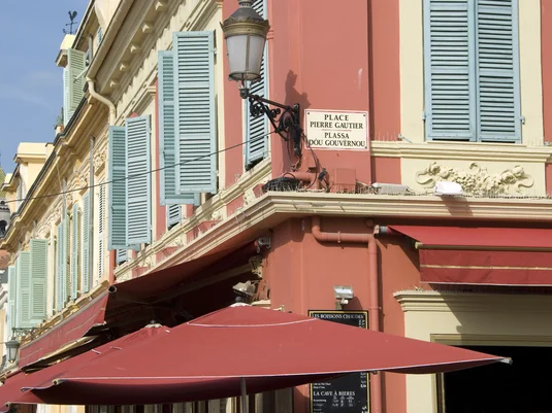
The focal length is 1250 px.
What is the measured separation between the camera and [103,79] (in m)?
21.7

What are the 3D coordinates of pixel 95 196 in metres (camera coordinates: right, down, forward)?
(-3.46, -0.20, 23.87)

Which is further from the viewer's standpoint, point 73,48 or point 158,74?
point 73,48

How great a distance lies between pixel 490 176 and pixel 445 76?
106 cm

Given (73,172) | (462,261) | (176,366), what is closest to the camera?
(176,366)

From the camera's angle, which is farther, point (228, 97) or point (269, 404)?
point (228, 97)

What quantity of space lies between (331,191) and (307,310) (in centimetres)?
107

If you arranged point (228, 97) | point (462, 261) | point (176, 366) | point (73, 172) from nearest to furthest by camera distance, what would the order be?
point (176, 366) → point (462, 261) → point (228, 97) → point (73, 172)

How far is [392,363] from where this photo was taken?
7.80m

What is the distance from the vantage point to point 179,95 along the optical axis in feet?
47.9

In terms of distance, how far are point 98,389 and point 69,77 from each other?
20.1 m

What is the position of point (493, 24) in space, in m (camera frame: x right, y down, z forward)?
(2.06, -1.73, 11.83)

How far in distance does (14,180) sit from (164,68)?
27401 mm

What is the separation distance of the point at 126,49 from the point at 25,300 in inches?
562

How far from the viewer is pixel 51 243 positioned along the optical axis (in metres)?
31.4

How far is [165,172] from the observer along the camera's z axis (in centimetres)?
1487

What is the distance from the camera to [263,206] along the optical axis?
1094 cm

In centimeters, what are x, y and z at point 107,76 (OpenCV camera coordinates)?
(-288, -222, 2132)

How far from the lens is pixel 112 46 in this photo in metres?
20.3

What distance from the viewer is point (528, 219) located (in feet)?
36.7

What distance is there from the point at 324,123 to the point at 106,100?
1134 cm

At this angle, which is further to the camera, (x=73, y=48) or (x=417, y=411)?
(x=73, y=48)

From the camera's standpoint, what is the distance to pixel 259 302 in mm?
11812
